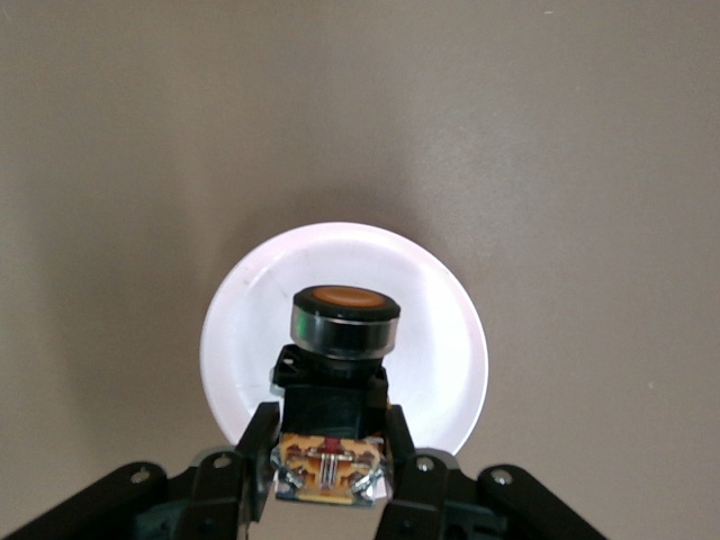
pixel (361, 392) observed depth:
0.136 meters
distance pixel (512, 37) to pixel (451, 109):
0.053 meters
pixel (199, 200) observed depth:
0.283 meters
distance from camera to pixel (512, 37):
0.254 meters
